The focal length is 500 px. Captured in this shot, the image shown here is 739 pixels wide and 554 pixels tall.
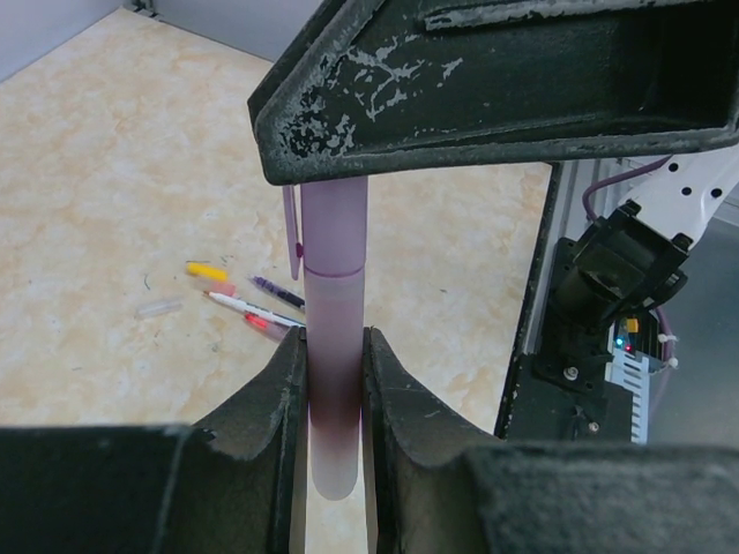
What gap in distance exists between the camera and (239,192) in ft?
1.88

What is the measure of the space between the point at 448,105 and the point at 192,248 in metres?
0.47

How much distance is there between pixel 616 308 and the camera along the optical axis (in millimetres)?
500

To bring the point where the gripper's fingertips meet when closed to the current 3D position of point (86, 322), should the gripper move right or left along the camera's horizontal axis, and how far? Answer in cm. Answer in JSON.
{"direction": "left", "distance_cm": 25.3}

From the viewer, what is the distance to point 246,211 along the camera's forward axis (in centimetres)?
55.8

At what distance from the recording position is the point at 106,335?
44.1 centimetres

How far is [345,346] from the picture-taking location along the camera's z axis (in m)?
0.12

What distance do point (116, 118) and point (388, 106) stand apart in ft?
2.09

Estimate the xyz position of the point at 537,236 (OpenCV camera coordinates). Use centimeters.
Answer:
(20.3, -5.0, 62.2)

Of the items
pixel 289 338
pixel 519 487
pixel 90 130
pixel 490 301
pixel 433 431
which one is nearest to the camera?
pixel 519 487

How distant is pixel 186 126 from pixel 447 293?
15.32 inches

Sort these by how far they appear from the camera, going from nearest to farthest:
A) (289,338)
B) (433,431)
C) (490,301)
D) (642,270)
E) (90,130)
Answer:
(433,431) → (289,338) → (642,270) → (490,301) → (90,130)

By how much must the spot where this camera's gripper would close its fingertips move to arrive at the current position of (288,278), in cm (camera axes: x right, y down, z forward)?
(-7.6, -1.8, 36.8)

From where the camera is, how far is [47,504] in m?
0.03

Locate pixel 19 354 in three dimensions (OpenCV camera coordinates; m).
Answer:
(-0.307, 0.068, 0.415)

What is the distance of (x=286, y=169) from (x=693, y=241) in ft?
1.40

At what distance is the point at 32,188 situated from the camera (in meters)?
0.52

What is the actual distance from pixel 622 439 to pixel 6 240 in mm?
629

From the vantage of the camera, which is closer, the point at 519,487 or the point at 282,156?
the point at 519,487

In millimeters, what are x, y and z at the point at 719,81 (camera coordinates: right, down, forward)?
(55, -31, 82)

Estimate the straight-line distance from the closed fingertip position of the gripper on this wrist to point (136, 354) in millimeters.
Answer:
354

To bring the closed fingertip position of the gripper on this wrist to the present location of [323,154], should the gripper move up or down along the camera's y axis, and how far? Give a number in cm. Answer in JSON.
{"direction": "up", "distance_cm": 4.1}

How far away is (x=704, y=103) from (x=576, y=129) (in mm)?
19

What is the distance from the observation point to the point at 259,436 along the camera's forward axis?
0.07 m

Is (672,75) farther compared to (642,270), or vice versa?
(642,270)

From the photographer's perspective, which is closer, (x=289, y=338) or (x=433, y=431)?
(x=433, y=431)

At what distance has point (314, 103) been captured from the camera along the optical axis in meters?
0.08
